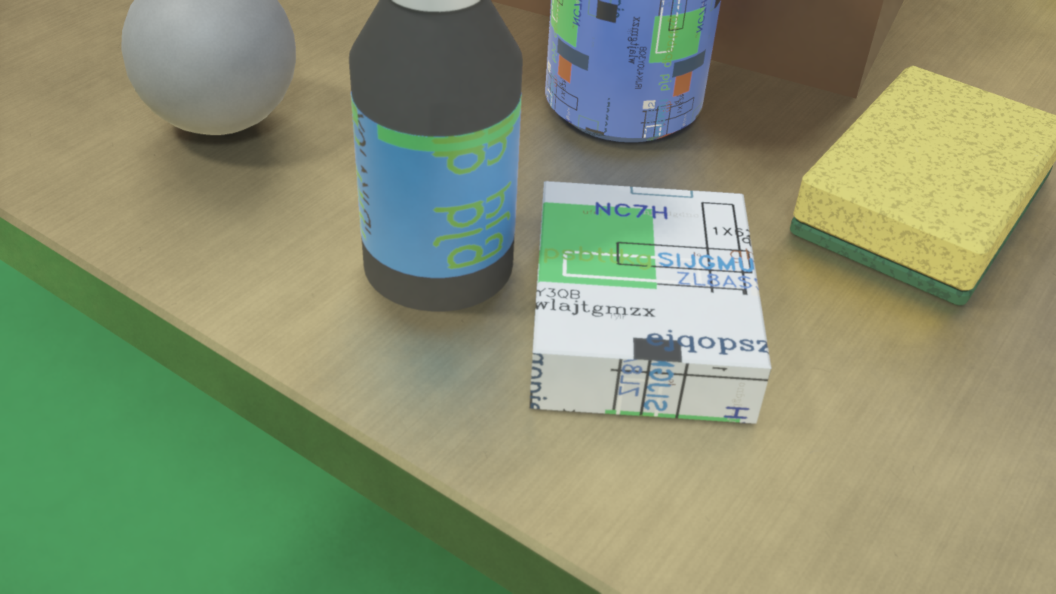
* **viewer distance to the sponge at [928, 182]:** 39.2 cm.
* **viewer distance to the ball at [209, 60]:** 39.6 cm.
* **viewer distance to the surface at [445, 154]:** 32.8 cm.
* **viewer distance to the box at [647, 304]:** 33.8 cm.
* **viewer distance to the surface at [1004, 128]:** 42.1 cm.
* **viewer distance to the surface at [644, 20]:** 40.7 cm.
